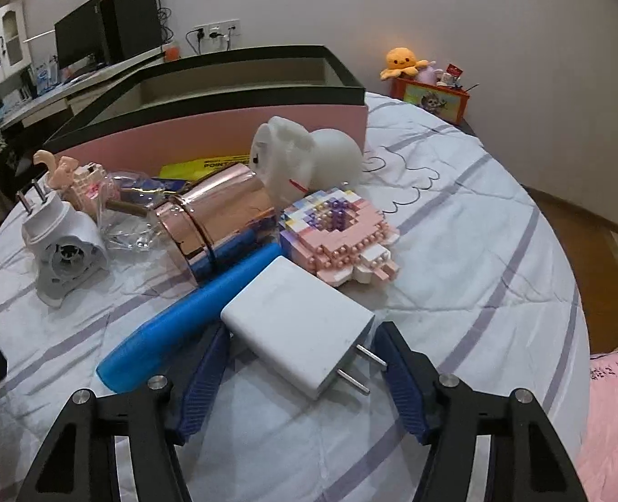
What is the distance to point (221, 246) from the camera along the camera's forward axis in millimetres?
122

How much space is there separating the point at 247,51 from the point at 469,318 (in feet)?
1.301

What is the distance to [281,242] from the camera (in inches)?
5.17

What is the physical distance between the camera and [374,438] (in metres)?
0.086

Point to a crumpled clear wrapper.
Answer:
(134,218)

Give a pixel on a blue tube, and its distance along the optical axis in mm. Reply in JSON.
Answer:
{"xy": [188, 313], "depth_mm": 104}

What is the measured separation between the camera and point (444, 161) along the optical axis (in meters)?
0.210

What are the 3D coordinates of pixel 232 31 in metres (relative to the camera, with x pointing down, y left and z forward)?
(-1.062, 0.359, 1.004)

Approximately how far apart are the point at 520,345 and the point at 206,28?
5.120 ft

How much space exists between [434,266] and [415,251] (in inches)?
0.54

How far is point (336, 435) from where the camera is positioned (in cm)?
8.8

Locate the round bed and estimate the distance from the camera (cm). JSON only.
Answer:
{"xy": [465, 263], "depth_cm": 14.1}

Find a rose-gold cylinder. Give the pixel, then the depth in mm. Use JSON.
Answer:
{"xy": [220, 218], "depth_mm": 120}

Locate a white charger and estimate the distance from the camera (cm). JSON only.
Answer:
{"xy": [301, 340], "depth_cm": 9.5}

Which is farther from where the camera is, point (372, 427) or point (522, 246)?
point (522, 246)

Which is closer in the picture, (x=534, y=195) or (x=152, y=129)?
(x=152, y=129)

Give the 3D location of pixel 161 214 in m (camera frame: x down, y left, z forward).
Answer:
(-0.016, 0.065, 0.111)

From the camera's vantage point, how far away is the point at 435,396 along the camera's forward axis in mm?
68

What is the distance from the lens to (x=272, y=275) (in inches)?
4.42

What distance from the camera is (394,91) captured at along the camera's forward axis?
1028mm

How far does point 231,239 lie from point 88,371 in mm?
100

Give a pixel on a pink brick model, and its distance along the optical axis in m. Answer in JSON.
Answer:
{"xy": [342, 236], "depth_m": 0.125}

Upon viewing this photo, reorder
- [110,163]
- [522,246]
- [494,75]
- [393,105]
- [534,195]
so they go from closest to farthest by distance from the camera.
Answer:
[522,246]
[110,163]
[393,105]
[494,75]
[534,195]
